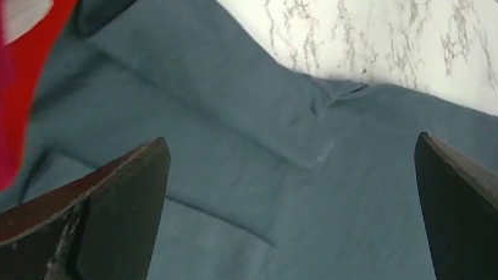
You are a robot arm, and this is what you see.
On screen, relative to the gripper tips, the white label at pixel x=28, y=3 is higher.
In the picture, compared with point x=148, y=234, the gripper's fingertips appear higher.
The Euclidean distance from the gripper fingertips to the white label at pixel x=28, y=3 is 12.5 cm.
